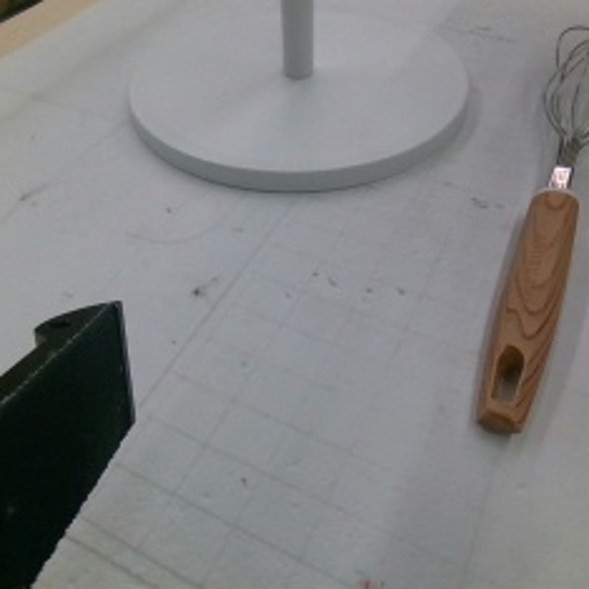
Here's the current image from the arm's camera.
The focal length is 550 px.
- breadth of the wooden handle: 2 cm
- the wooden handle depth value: 22 cm
